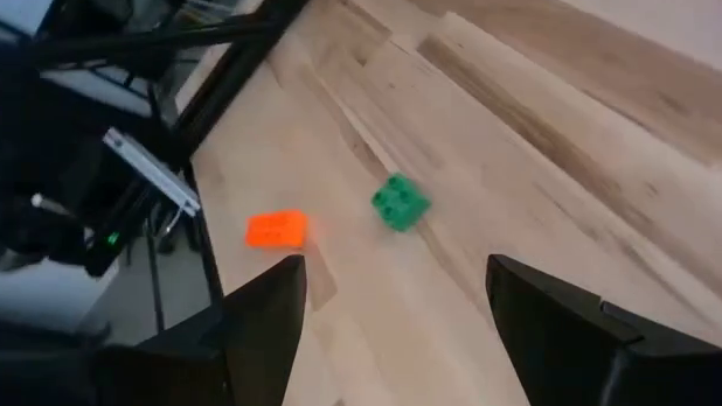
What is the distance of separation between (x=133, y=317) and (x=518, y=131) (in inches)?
101.51

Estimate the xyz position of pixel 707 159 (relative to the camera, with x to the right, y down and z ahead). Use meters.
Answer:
(0.177, -0.022, 0.191)

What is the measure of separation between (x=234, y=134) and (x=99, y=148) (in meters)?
0.187

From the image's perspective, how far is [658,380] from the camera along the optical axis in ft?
0.168

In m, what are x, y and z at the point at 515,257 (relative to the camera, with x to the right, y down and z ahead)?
(0.096, 0.034, 0.234)

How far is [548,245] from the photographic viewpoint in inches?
8.85

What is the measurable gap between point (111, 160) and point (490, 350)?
0.553 meters

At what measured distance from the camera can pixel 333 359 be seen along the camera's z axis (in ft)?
0.968

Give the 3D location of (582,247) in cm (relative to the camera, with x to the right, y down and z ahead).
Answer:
(12.6, 2.6, 21.3)

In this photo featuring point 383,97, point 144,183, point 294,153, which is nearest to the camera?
point 383,97

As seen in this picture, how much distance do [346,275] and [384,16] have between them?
261 millimetres

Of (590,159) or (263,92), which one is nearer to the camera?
(590,159)

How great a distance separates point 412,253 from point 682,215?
15.8cm

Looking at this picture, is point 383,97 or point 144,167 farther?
point 144,167

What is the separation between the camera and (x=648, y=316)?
186 mm

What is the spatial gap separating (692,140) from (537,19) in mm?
136

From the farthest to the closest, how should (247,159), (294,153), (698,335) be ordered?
(247,159) → (294,153) → (698,335)

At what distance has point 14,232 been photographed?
513 mm

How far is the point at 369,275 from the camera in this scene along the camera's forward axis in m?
0.299

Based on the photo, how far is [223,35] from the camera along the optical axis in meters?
0.476

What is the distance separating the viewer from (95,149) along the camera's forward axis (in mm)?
516

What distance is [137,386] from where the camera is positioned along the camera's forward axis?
0.130 feet

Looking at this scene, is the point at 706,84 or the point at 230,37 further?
the point at 230,37
